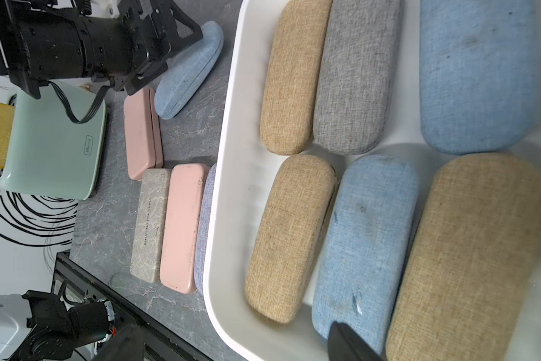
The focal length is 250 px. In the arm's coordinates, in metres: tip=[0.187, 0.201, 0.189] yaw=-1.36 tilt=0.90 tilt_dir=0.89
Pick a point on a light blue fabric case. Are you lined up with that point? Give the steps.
Light blue fabric case: at (367, 239)
Where the gripper would land if lowered vertically: (346, 289)
Error right in the picture: about 0.019 m
Error up in the picture: about 0.037 m
Picture right, in the arm's axes = (cos(yaw), sin(yaw)) = (cos(-1.36), sin(-1.36)) = (0.209, -0.978)
Picture up, in the arm's axes = (-sin(yaw), cos(yaw)) = (0.978, 0.209)
Move = error right * picture right + error up * picture up = 0.019 * (0.209, -0.978) + 0.037 * (0.978, 0.209) = (0.040, -0.011) m
New position = tip + move = (0.187, 0.201) + (0.040, -0.011) = (0.227, 0.190) m
Distance to move = sqrt(0.040^2 + (-0.011)^2) = 0.041 m
Lined up (within 0.02 m)? 0.041 >= 0.02, so no
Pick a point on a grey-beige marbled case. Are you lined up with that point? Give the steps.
Grey-beige marbled case: at (155, 180)
Where the gripper would land if lowered vertically: (346, 289)
Error right in the picture: about -0.269 m
Error up in the picture: about 0.122 m
Picture right, in the arm's axes = (cos(yaw), sin(yaw)) = (cos(-1.36), sin(-1.36)) = (0.209, -0.978)
Picture up, in the arm's axes = (-sin(yaw), cos(yaw)) = (0.978, 0.209)
Move = error right * picture right + error up * picture up = -0.269 * (0.209, -0.978) + 0.122 * (0.978, 0.209) = (0.063, 0.289) m
New position = tip + move = (0.187, 0.201) + (0.063, 0.289) = (0.250, 0.490) m
Distance to move = sqrt(0.063^2 + 0.289^2) = 0.296 m
Lined up (within 0.02 m)? 0.296 >= 0.02, so no
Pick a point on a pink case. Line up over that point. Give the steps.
Pink case: at (188, 174)
Where the gripper would land if lowered vertically: (346, 289)
Error right in the picture: about -0.201 m
Error up in the picture: about 0.121 m
Picture right, in the arm's axes = (cos(yaw), sin(yaw)) = (cos(-1.36), sin(-1.36)) = (0.209, -0.978)
Picture up, in the arm's axes = (-sin(yaw), cos(yaw)) = (0.978, 0.209)
Move = error right * picture right + error up * picture up = -0.201 * (0.209, -0.978) + 0.121 * (0.978, 0.209) = (0.076, 0.222) m
New position = tip + move = (0.187, 0.201) + (0.076, 0.222) = (0.263, 0.423) m
Distance to move = sqrt(0.076^2 + 0.222^2) = 0.235 m
Lined up before moving (within 0.02 m)? 0.235 >= 0.02, so no
